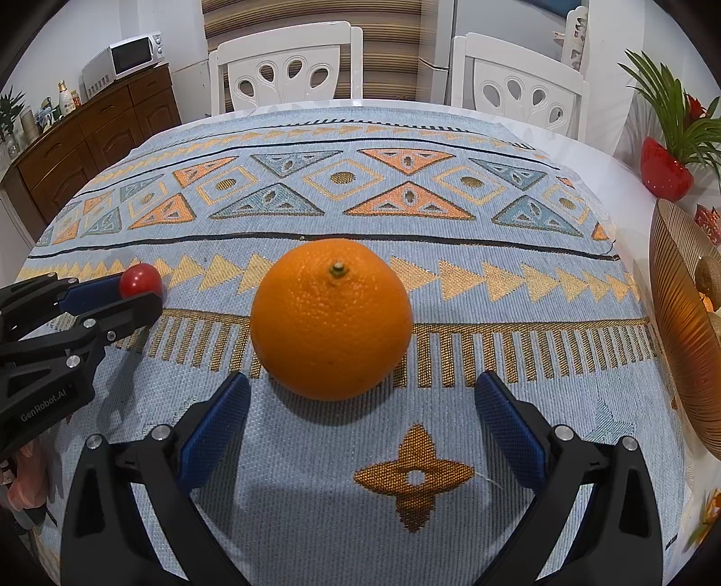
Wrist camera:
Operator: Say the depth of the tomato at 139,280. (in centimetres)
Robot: 11.7 cm or so.
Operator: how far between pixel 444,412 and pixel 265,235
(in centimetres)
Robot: That's roughly 14.1 cm.
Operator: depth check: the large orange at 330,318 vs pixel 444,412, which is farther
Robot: Pixel 444,412 is the farther one.
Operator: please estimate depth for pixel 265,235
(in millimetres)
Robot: About 164 mm.
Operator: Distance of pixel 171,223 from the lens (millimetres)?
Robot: I'd say 178 mm.
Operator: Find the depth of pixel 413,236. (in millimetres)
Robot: 162 mm, roughly.
